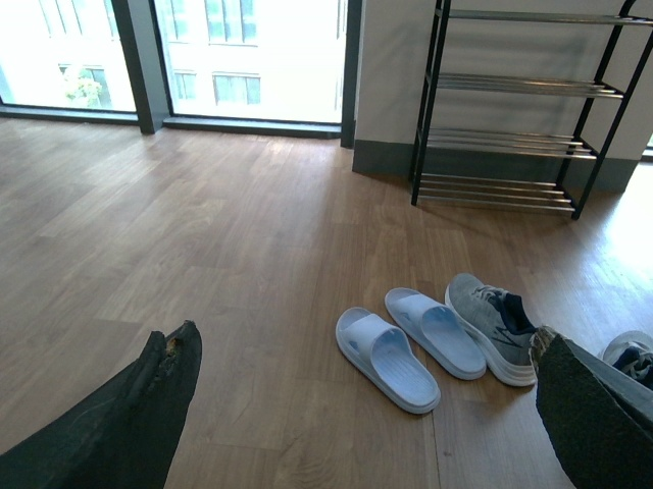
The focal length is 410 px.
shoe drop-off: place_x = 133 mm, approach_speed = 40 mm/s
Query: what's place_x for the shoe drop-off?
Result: place_x is 133 mm.
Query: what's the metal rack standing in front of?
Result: a section of wall
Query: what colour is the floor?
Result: brown
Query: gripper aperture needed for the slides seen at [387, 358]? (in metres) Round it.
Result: Just about 0.10 m.
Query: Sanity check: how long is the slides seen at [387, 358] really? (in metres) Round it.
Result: It comes to about 0.23 m.
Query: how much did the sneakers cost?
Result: Can't tell the price of the sneakers from a photo.
